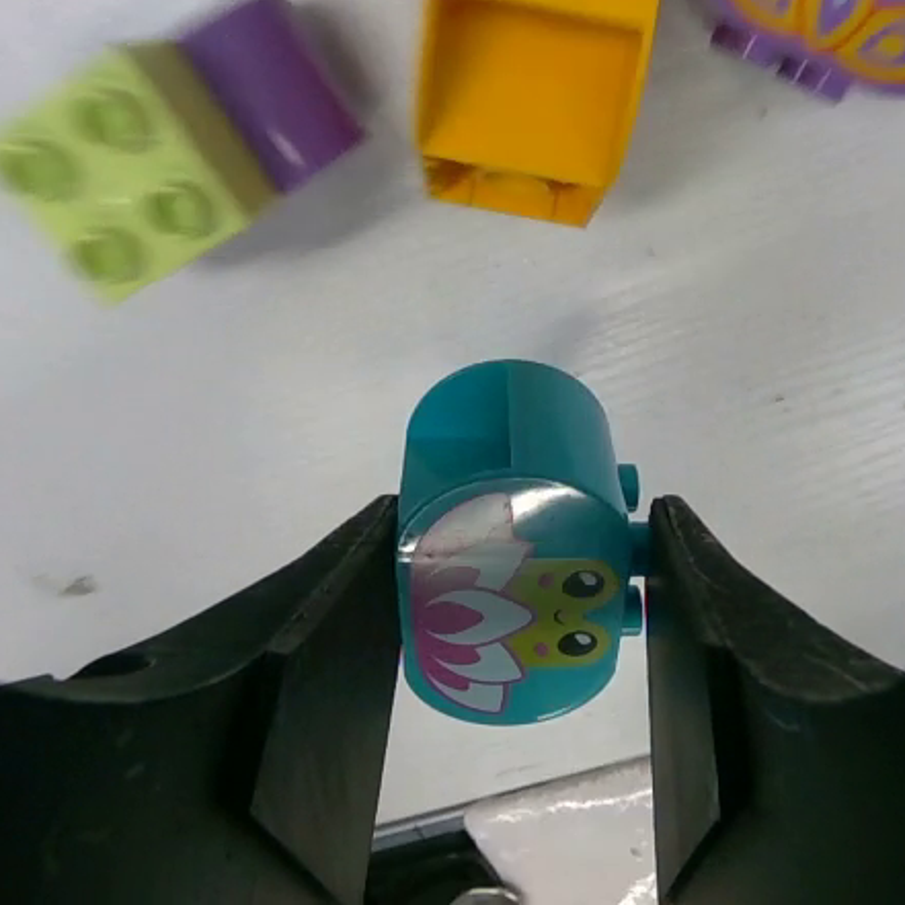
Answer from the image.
If the goal is to get the purple lego at (x=251, y=52) nearer the photo's vertical midline, should I tap its right or left side? Answer in JSON.
=> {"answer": "left"}
Which half of the photo could be discarded by mistake without losing the purple lego at (x=251, y=52), right or left? Answer in JSON.
=> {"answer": "right"}
